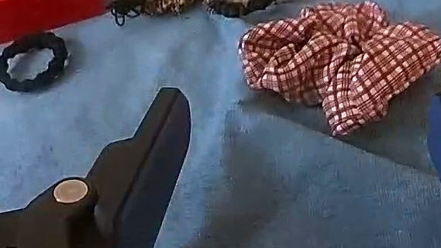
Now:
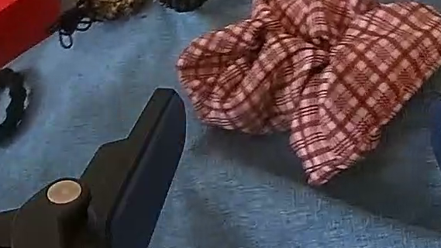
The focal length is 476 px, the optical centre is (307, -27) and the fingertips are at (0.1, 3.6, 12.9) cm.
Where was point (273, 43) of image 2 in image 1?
[319, 35]
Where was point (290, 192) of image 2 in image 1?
[316, 139]
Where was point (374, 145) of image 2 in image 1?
[386, 110]
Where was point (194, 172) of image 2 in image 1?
[240, 119]
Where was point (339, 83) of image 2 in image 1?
[369, 61]
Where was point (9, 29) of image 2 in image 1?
[51, 2]
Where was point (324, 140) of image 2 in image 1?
[352, 100]
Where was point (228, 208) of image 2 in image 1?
[263, 148]
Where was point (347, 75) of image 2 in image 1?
[375, 57]
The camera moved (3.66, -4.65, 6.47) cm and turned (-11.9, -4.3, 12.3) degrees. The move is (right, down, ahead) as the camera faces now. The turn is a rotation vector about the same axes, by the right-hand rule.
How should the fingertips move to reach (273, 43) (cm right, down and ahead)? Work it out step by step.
Match in image 1: (319, 35)
Lens distortion: small
Without the rotation = (319, 35) rotated by (11.9, 4.3, -12.3) degrees = (357, -71)
Disparity in y = -71 - 43 = -114 px
Pixels from centre = -71 - (-27) = -44 px
Depth = (focal length × move down - pixels from centre × move ahead) / disparity = (476 × (-4.65) - (-44) × 6.47) / (-114) = (-2213.4 - (-284.68)) / (-114) = -1928.72 / (-114) = 16.9 cm
Right of the camera = (x - centre x) × depth / focal length = (273 - 307) × 16.9 / 476 = -1.2 cm
Down from the camera = (y - centre y) × depth / focal length = (43 - (-27)) × 16.9 / 476 = 2.5 cm
Offset = (right, down, depth) - fingertips = (-1.2, 2.5, 16.9) - (0.1, 3.6, 12.9) = (-1.3, -1.1, 4.0) cm
Between the fingers? no
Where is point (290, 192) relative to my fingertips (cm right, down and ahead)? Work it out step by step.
Match in image 1: (316, 139)
Lens distortion: large, but it has little effect on this depth
Without the rotation = (316, 139) rotated by (11.9, 4.3, -12.3) degrees = (374, 26)
Disparity in y = 26 - 192 = -166 px
Pixels from centre = 26 - (-27) = 53 px
Depth = (focal length × move down - pixels from centre × move ahead) / disparity = (476 × (-4.65) - 53 × 6.47) / (-166) = (-2213.4 - 342.91) / (-166) = -2556.31 / (-166) = 15.4 cm
Right of the camera ≈ -0.6 cm
Down from the camera ≈ 7.7 cm
Offset = (right, down, depth) - fingertips = (-0.6, 7.7, 15.4) - (0.1, 3.6, 12.9) = (-0.7, 4.1, 2.5) cm
Between the fingers? no
